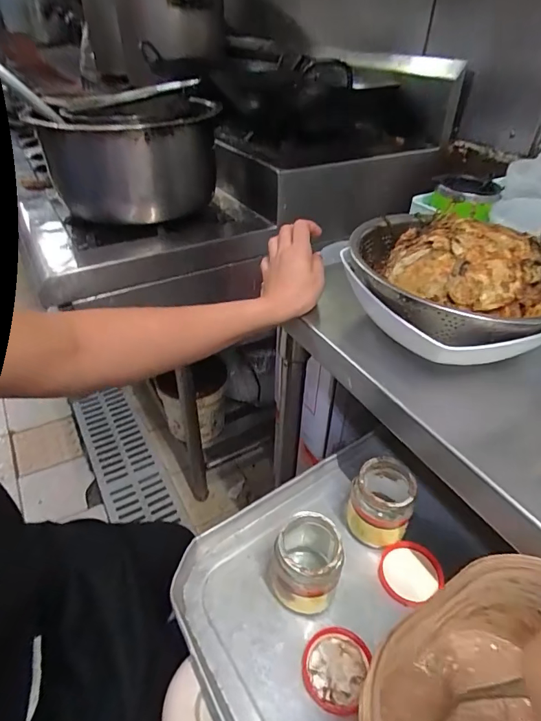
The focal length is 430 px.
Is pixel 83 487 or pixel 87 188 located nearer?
pixel 87 188

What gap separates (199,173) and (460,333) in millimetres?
612

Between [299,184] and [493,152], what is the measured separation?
0.409m

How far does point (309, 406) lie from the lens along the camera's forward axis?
0.911m

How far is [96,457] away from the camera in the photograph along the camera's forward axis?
1366 mm

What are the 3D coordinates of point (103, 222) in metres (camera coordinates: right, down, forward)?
(-0.307, -0.253, 0.788)

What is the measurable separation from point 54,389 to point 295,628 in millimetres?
327

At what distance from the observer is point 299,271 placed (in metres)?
0.491

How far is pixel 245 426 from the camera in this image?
1.346 metres

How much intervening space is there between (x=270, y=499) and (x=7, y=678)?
1.168 feet

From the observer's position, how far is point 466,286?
39.5 centimetres

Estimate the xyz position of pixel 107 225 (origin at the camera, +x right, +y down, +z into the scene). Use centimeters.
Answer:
(-30.0, -24.8, 78.9)

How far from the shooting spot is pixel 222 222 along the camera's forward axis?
2.751 feet

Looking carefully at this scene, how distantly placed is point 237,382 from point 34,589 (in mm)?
763

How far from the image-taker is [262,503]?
1.696 feet

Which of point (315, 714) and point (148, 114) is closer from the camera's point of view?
point (315, 714)

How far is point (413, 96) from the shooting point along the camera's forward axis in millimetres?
870

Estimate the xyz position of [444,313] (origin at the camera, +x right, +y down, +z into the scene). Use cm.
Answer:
(15.3, -4.1, 37.8)

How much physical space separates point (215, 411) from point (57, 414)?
0.641 meters

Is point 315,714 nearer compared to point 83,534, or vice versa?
point 315,714

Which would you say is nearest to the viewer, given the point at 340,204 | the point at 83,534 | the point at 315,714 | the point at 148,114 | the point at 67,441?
the point at 315,714

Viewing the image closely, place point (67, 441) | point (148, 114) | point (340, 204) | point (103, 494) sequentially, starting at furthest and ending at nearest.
point (67, 441) → point (103, 494) → point (340, 204) → point (148, 114)

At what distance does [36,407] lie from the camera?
1484 millimetres
